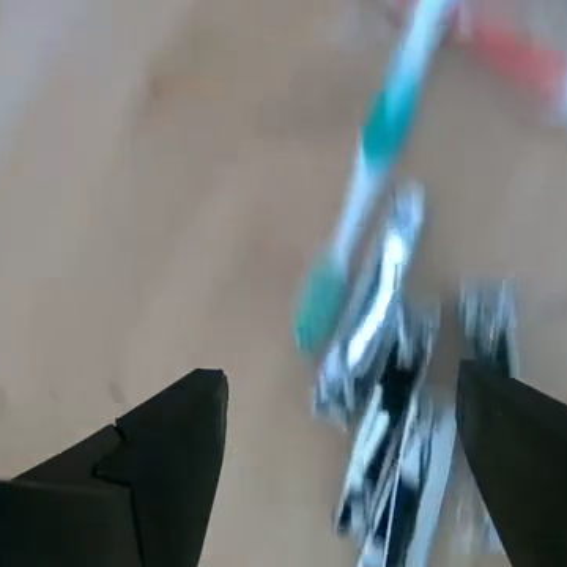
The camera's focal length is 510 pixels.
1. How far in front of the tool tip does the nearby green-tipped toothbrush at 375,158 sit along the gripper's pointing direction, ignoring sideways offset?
About 7.5 cm
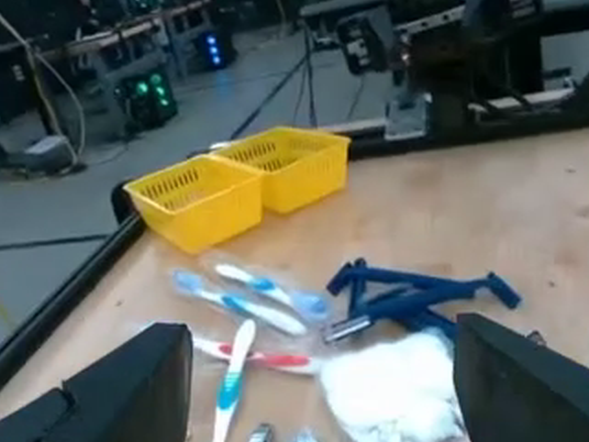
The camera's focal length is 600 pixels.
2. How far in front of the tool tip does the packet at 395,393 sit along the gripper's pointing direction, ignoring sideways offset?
About 18.8 cm
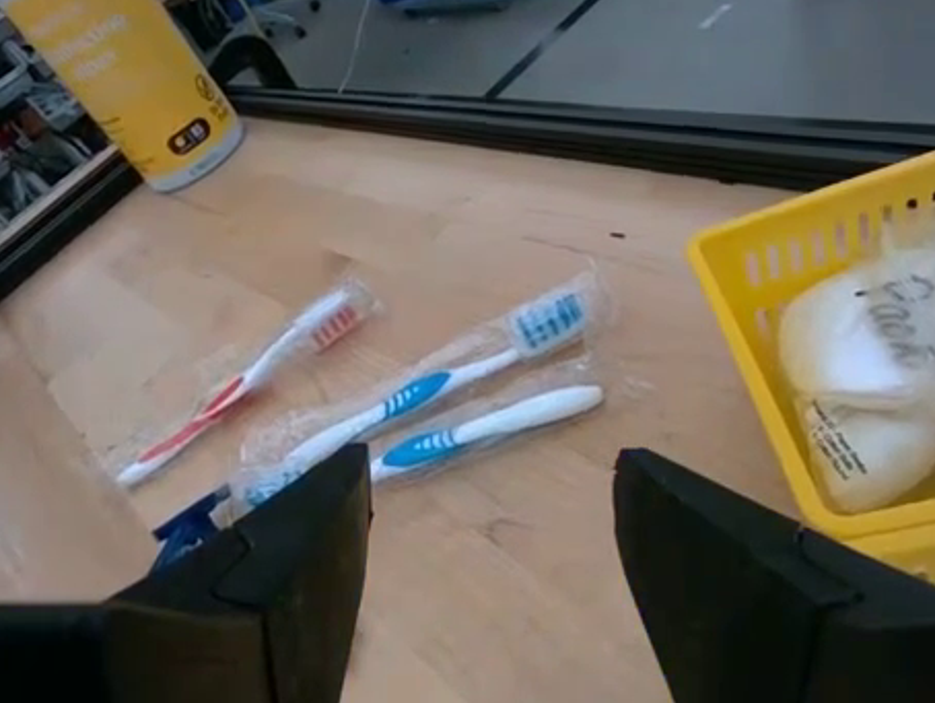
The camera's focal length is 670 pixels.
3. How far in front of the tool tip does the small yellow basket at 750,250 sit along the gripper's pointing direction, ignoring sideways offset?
About 12.1 cm
